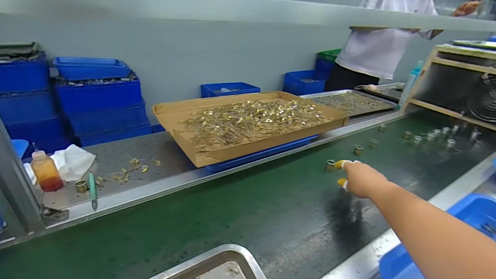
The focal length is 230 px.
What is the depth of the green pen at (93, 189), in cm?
49.1
